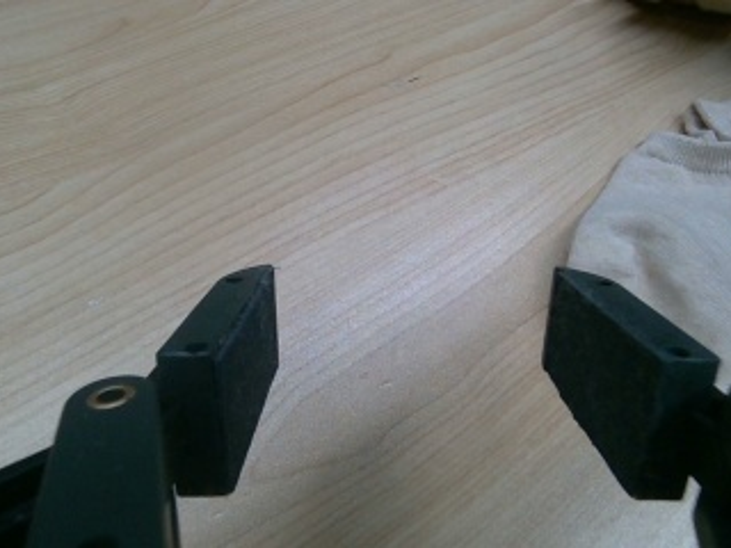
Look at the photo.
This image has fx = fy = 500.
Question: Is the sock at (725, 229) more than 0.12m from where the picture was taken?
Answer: yes

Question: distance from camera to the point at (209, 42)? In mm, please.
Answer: around 235mm

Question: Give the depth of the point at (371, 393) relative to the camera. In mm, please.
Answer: around 143mm

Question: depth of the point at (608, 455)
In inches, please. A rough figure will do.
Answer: around 3in

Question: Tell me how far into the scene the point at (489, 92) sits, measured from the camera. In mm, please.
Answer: around 224mm

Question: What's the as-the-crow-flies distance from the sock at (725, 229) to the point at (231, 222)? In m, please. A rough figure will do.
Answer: around 0.17m

